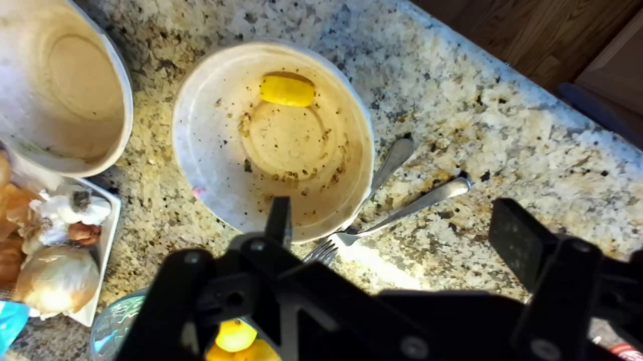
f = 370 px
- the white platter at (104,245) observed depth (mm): 501
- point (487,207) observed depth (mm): 387
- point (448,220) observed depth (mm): 403
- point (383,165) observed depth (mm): 393
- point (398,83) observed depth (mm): 354
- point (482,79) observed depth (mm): 337
